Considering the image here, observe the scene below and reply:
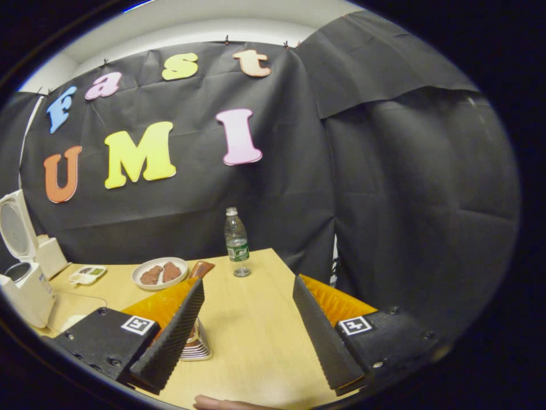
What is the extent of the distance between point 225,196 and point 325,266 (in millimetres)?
687

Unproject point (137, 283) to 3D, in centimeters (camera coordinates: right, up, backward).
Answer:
(-38.0, -26.2, -37.3)

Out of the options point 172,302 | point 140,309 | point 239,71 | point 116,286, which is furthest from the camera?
point 239,71

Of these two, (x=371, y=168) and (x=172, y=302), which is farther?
(x=371, y=168)

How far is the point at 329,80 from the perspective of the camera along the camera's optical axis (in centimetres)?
70.5

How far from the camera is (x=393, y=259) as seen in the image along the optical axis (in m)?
0.587

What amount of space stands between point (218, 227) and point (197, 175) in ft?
0.881

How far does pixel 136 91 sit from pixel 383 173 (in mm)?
1215

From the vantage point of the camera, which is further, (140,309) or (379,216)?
(379,216)

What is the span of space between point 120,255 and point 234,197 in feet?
2.060

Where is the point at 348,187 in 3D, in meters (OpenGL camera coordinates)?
(0.352, 0.091, -0.797)

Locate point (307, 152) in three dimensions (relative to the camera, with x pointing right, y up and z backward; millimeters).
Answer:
(176, 289, -851)

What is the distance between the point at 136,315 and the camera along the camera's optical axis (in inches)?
2.45

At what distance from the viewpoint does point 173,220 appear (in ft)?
2.231

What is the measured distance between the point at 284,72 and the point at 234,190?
81.7cm

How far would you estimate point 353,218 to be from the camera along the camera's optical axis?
789 mm

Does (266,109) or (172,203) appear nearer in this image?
(172,203)

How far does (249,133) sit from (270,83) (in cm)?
36.7

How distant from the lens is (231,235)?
18.97 inches

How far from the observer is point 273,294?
1.321ft

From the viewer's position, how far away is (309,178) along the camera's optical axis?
2.840 ft

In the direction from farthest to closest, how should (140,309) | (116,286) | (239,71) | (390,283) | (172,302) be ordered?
1. (239,71)
2. (390,283)
3. (116,286)
4. (172,302)
5. (140,309)

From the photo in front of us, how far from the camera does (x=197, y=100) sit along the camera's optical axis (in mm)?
683
